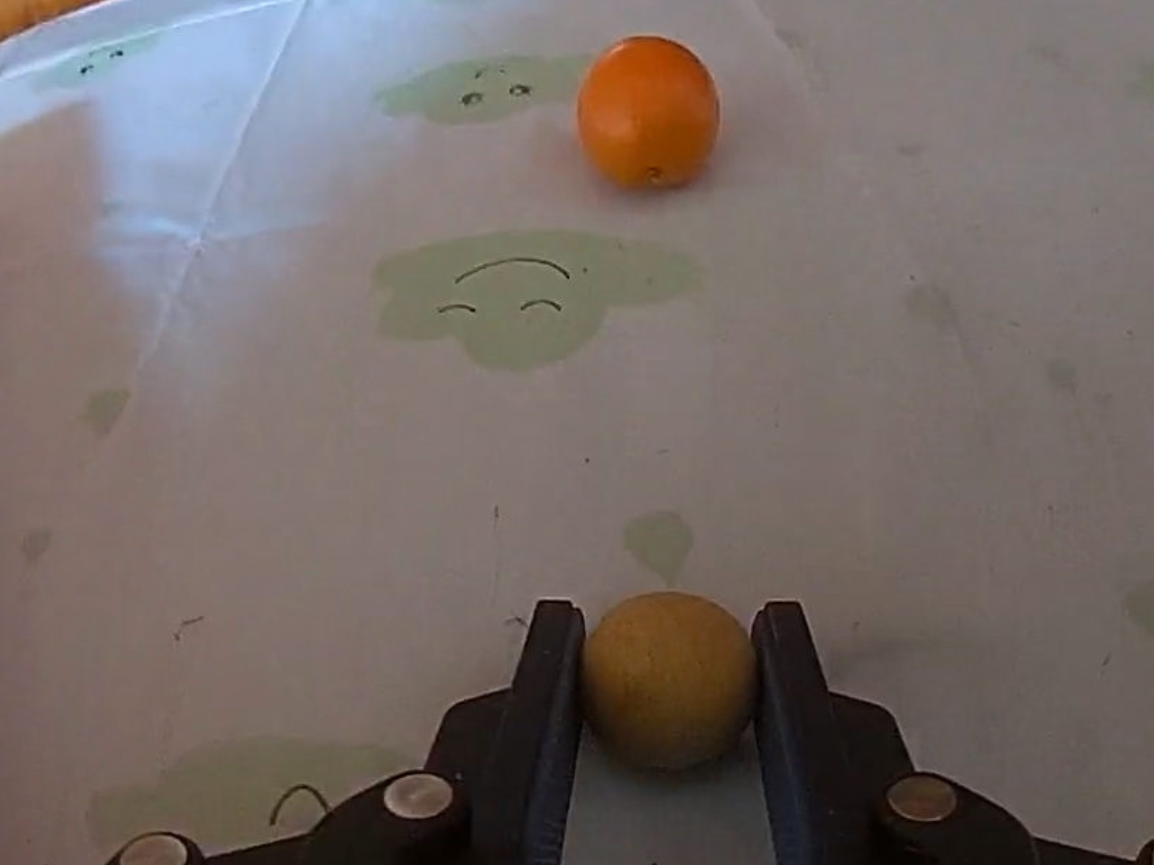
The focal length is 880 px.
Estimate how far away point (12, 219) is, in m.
0.212
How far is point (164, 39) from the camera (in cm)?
29.5
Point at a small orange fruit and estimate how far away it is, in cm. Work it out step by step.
Location: (649, 113)
Endpoints: (577, 111), (719, 111)
Size in the image = 719 - 577 = 142 px
True size ~ 3.3 cm
Depth = focal length * true size / size in the image = 880 * 3.3 / 142 = 20.5 cm
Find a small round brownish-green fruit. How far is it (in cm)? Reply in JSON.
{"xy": [672, 657], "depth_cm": 10.3}
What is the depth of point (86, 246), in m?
0.199
